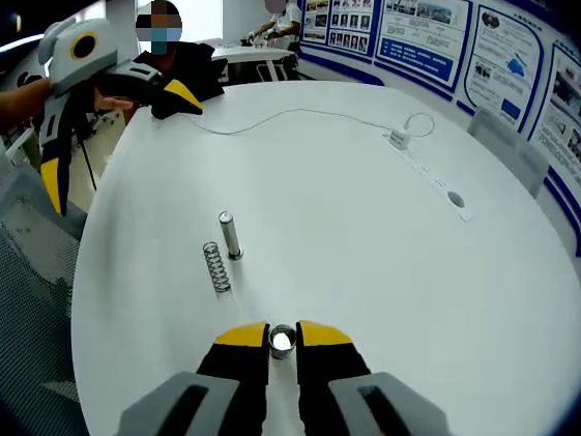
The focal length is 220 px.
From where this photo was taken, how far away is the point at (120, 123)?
Maybe 237.0 cm.
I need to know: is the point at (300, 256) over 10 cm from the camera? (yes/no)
yes
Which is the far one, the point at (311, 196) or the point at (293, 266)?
The point at (311, 196) is the more distant one.
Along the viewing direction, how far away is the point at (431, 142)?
Depth: 46.0 cm.
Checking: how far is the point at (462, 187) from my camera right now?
About 33.8 cm from the camera.
